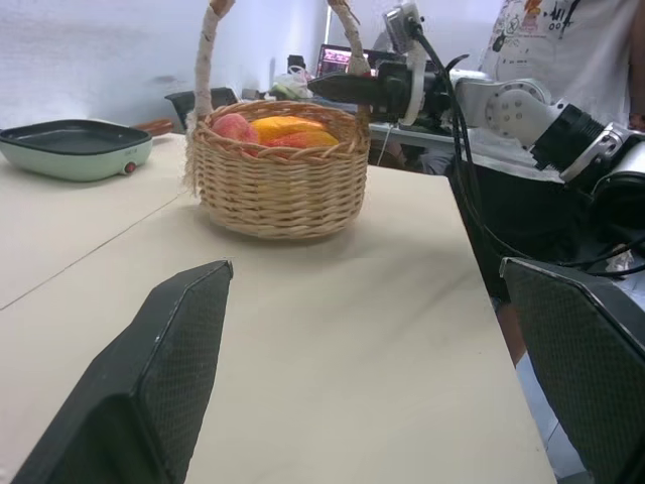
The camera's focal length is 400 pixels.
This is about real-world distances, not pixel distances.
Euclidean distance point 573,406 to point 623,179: 13.5 in
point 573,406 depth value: 2.9 in
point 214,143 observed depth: 14.9 in
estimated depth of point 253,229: 15.8 in
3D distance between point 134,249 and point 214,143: 5.0 in
